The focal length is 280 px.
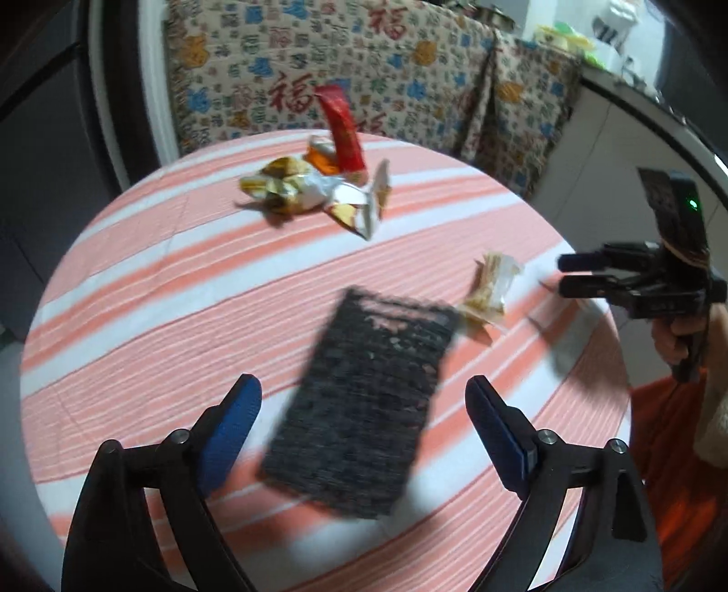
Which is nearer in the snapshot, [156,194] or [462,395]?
[462,395]

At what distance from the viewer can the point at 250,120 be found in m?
0.573

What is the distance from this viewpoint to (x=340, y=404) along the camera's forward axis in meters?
0.157

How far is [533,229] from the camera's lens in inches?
12.40

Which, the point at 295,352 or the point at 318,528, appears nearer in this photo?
the point at 318,528

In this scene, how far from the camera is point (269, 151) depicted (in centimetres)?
35.4

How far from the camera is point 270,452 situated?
0.135 metres

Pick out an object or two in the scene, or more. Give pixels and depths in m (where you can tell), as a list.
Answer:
- patterned cloth (364, 68): 0.565 m
- black mesh bag (364, 401)

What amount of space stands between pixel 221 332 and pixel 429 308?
153mm

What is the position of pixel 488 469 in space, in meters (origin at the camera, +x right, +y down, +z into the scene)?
(0.079, 0.104, 0.140)

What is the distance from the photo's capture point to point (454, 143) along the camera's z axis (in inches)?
35.88

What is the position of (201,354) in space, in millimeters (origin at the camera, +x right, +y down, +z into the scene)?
(-107, 35, 165)

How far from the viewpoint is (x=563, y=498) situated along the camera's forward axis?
0.041 m

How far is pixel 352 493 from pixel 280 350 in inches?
3.91

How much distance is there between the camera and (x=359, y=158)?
281 mm

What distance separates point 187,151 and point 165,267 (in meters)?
0.565

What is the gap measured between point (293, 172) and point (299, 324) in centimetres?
13.8

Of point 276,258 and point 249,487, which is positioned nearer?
point 249,487
